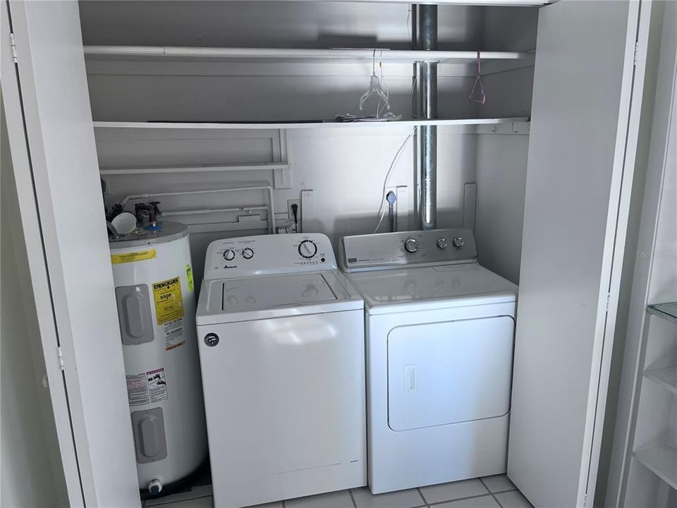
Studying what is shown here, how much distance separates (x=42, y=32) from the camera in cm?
120

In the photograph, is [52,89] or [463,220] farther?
[463,220]

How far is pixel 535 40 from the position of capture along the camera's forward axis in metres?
2.22

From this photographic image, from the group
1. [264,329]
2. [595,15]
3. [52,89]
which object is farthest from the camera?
[264,329]

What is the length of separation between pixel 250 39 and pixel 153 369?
1.56m

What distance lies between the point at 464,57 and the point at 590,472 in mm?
1636

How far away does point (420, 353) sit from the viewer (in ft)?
6.66

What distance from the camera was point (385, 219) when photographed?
8.94 feet

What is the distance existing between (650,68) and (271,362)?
1.64 meters

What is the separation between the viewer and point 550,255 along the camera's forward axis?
179cm

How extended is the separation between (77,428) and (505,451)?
1744 mm

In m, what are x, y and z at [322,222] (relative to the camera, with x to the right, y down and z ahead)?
(-0.08, -0.17, 2.65)

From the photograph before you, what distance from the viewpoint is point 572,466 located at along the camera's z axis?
1.75m

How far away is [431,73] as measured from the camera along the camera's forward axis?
2.42m

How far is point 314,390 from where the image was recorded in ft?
6.58

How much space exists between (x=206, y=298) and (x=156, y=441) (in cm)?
65

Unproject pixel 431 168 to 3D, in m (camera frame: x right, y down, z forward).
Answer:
(0.47, -0.44, 2.54)

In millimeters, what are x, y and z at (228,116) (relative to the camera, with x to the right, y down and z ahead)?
(-536, -671, 2449)

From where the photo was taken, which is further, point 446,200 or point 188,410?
point 446,200

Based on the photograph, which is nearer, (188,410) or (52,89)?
(52,89)

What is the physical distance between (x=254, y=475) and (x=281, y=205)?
1.27 meters

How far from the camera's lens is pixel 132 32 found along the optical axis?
227cm

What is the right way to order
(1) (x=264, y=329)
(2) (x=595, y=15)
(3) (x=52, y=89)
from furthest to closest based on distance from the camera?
(1) (x=264, y=329) → (2) (x=595, y=15) → (3) (x=52, y=89)
